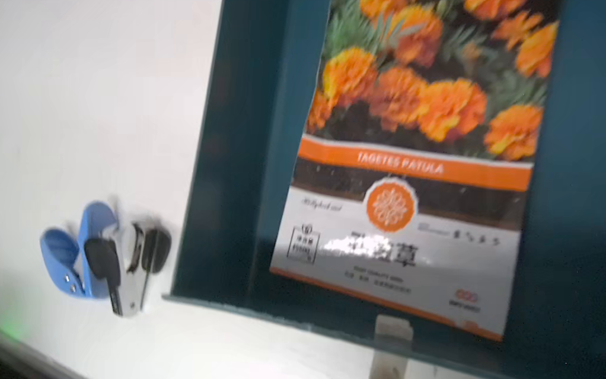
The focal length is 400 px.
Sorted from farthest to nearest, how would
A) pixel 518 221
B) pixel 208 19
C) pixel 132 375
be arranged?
pixel 208 19 > pixel 132 375 > pixel 518 221

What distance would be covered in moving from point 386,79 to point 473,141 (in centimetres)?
5.0

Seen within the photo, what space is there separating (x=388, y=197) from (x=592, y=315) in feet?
0.295

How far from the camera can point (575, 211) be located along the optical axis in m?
0.166

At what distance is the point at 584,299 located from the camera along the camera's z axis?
0.159 meters

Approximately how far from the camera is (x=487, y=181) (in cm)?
17.8

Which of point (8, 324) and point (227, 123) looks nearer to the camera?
point (227, 123)

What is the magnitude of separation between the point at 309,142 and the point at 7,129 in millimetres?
311

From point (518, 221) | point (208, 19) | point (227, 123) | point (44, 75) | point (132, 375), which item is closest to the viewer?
point (518, 221)

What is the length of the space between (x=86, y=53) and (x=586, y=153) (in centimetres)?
35.0

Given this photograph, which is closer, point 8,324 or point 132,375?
point 132,375

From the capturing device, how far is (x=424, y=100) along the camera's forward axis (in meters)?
0.193

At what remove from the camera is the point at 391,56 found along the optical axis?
0.203 meters

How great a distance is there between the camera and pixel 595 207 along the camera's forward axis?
163 mm

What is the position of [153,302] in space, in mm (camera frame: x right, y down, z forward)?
(-95, 67, 248)

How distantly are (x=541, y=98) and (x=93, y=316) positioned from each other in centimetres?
28.6

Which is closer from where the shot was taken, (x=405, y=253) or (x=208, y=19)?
(x=405, y=253)

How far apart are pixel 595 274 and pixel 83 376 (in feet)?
0.960

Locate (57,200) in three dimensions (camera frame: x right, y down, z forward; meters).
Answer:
(-0.194, 0.008, 0.307)

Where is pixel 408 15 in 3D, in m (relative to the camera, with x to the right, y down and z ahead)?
(0.052, -0.080, 0.203)

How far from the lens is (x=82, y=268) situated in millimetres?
251

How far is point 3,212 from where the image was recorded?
0.334 m

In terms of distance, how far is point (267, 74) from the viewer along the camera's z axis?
0.220m
